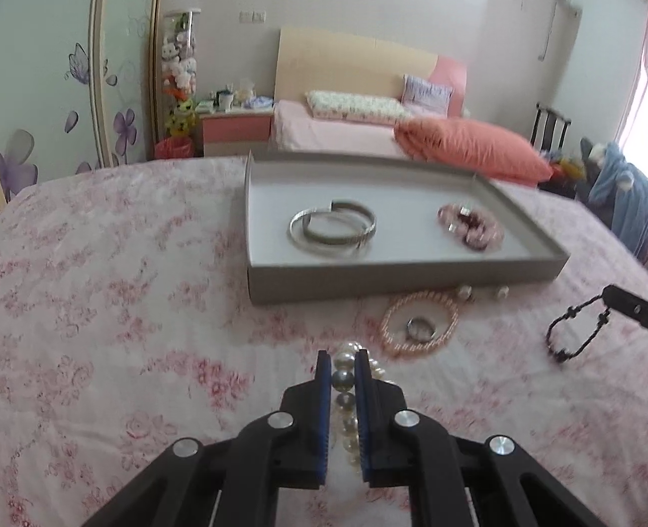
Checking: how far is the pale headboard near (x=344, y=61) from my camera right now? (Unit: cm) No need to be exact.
184 centimetres.

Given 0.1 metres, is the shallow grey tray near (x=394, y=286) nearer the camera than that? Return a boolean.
False

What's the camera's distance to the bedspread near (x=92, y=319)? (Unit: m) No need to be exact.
0.18 metres.

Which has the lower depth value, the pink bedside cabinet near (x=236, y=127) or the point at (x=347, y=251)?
The point at (x=347, y=251).

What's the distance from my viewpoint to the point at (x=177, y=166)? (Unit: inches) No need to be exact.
15 inches.

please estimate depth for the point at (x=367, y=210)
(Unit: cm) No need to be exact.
30 centimetres.

